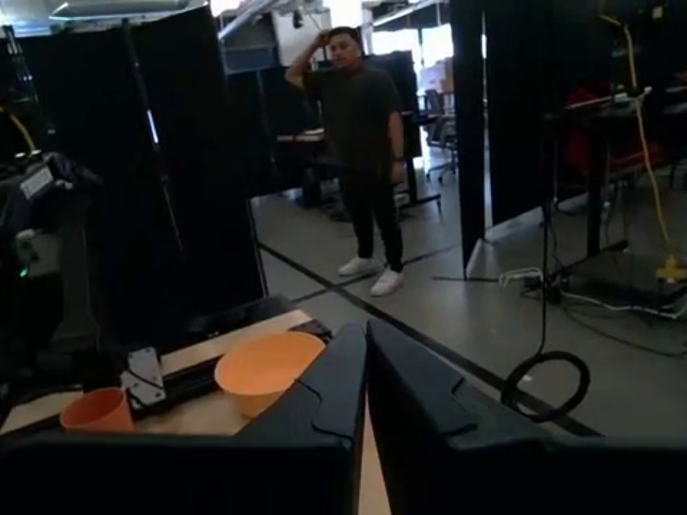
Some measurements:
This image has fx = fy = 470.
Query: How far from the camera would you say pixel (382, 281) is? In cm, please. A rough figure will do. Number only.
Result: 324
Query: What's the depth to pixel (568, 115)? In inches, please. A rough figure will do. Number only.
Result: 98
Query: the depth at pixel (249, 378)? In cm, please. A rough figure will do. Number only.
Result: 73
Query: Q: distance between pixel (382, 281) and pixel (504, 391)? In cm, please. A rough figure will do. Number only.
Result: 163
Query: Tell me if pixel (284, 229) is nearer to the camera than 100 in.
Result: No
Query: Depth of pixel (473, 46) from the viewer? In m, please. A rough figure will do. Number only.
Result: 3.05
